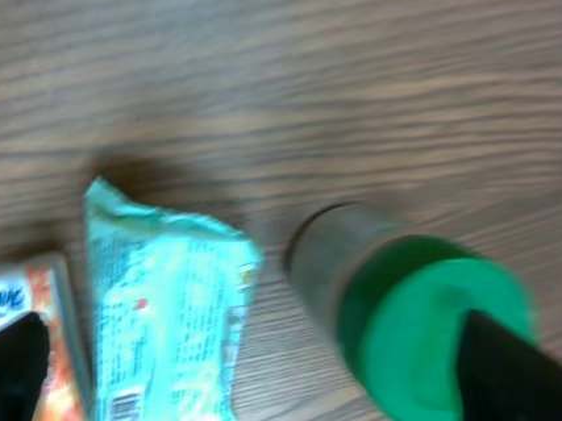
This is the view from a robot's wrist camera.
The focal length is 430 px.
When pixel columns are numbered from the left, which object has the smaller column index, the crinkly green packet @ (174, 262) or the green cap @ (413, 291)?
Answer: The crinkly green packet
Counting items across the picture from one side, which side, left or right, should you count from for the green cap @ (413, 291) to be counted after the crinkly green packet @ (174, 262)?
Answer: Left
